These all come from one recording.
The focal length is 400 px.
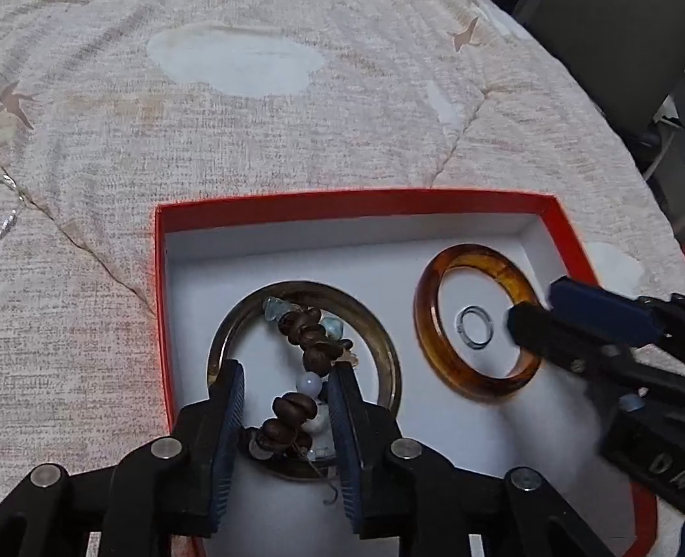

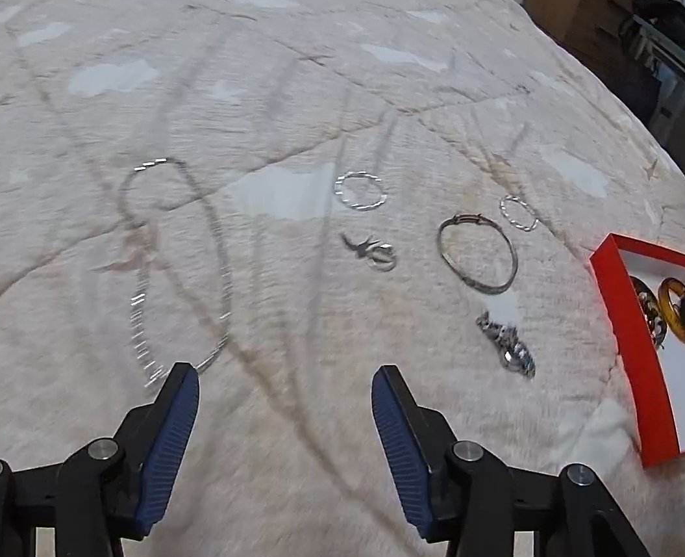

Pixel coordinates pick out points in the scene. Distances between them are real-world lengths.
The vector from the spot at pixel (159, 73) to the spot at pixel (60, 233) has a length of 9.0 inches.
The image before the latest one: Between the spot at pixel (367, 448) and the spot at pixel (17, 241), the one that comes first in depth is the spot at pixel (367, 448).
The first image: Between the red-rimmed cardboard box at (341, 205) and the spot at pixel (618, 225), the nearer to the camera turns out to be the red-rimmed cardboard box at (341, 205).
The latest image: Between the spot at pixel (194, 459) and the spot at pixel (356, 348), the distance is 4.2 inches.
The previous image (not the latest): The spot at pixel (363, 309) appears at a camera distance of 6.4 inches.
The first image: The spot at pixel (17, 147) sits 5.4 inches from the camera.
